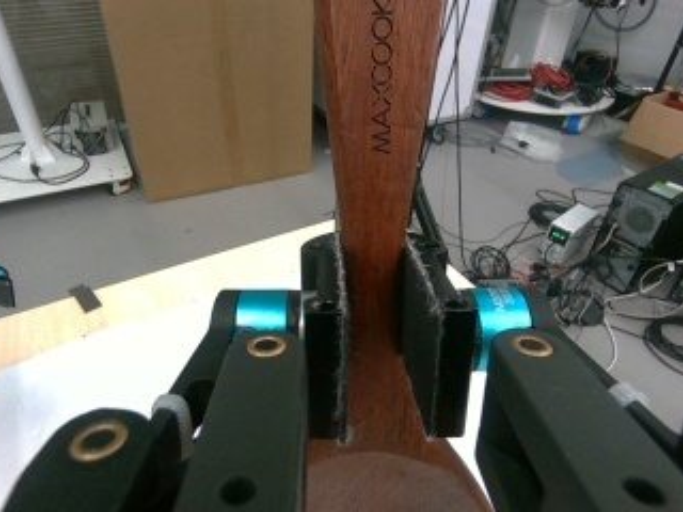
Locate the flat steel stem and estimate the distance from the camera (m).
no flat steel stem visible

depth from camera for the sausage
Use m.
not in this picture

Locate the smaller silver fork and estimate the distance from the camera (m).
no smaller silver fork visible

distance from point <630, 41> to point <191, 150>? Use m.
2.66

Can you tell how far point <538, 254> is from the camera? Use m.
1.74

